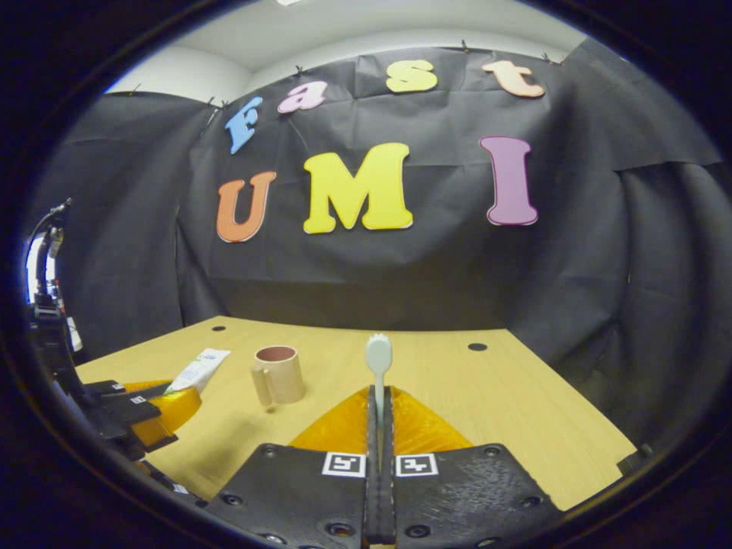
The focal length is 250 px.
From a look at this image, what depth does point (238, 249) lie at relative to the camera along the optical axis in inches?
34.42

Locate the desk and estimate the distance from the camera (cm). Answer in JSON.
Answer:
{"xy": [503, 396], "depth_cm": 35.3}

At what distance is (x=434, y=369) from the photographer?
0.506 meters

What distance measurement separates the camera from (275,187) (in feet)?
2.753

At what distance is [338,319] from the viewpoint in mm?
806

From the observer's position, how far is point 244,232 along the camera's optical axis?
87.3cm

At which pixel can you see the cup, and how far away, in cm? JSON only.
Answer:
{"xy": [279, 374], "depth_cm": 36.2}

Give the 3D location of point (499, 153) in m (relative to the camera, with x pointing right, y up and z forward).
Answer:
(0.380, 0.406, 0.552)

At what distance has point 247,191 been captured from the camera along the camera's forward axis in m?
0.880

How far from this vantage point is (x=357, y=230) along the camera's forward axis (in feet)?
2.476

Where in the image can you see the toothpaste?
(200,369)

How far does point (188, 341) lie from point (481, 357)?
0.902 m

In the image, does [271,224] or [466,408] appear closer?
[466,408]

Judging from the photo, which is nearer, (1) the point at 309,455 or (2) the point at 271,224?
(1) the point at 309,455

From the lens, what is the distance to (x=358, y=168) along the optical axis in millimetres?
733

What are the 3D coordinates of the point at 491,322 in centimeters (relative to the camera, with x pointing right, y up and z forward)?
(40.9, -17.7, 71.2)

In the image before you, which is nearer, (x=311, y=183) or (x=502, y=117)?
(x=502, y=117)

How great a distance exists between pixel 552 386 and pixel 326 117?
46.07 inches

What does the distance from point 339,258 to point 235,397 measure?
54.7cm

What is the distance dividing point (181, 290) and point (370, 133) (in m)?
1.099

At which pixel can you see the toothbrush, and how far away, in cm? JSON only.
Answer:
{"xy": [378, 366], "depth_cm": 13.8}
